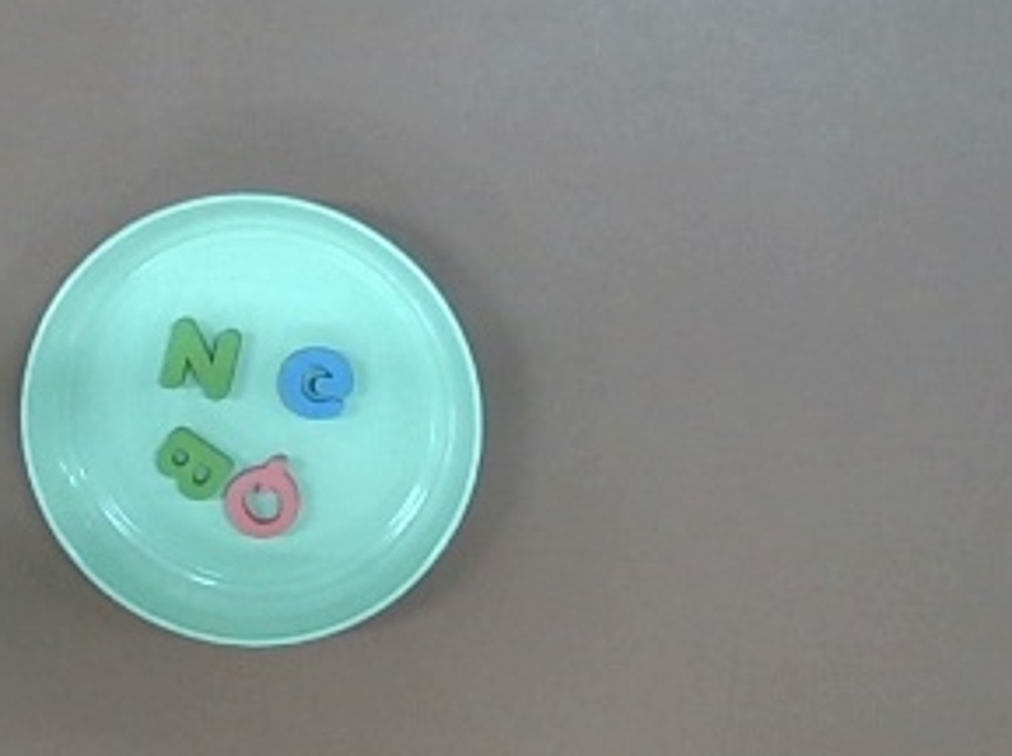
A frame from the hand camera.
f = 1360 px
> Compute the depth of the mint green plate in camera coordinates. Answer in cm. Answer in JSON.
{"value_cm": 60.9}
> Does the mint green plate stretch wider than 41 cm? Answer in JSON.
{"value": false}
